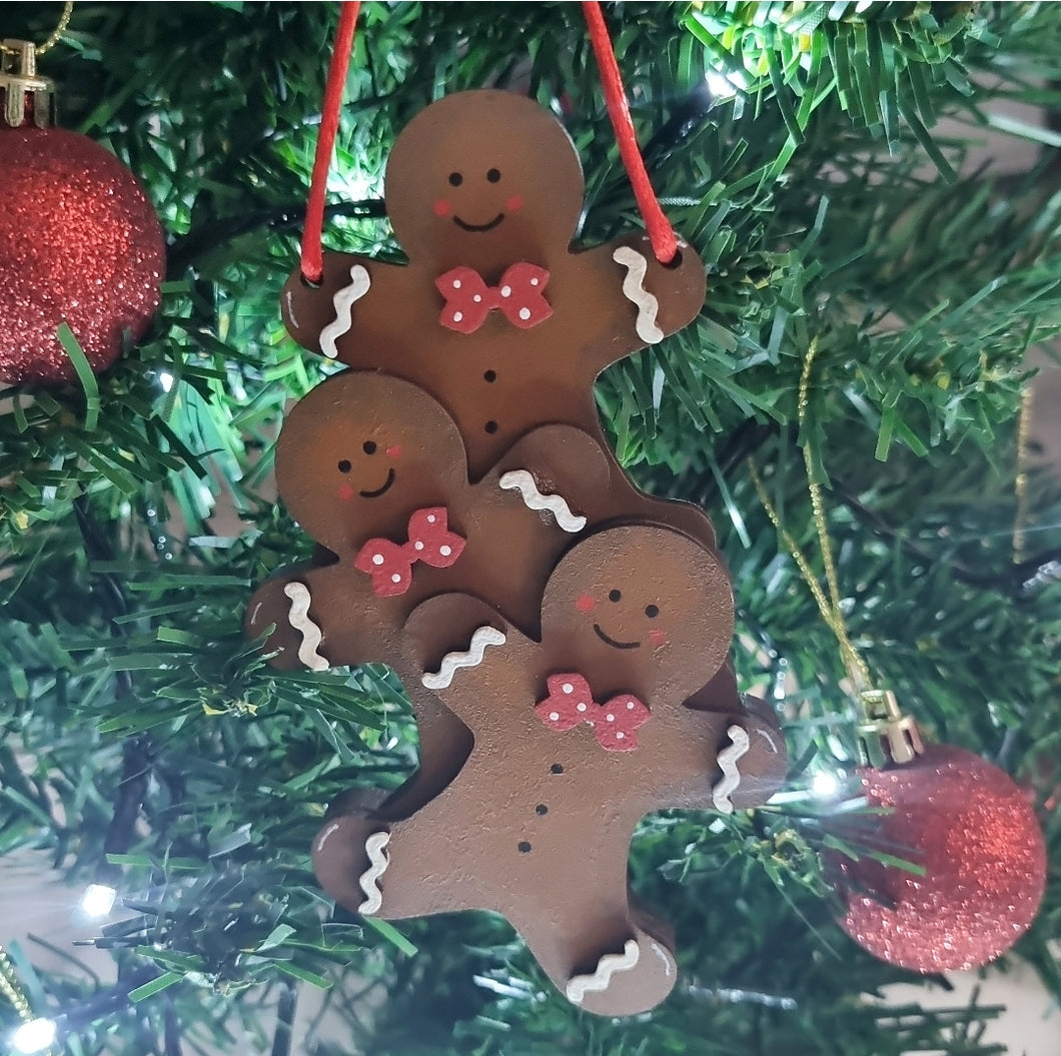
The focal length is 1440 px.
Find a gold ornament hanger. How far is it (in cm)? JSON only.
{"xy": [872, 701], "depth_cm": 25.6}
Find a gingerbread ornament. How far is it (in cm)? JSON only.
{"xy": [569, 763], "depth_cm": 24.4}
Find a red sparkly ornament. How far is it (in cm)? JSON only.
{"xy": [953, 860], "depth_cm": 24.8}
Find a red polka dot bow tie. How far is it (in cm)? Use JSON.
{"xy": [493, 297], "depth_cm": 22.7}
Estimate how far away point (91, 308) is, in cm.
21.8
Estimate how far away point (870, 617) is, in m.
0.28
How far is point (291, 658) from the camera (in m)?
0.24
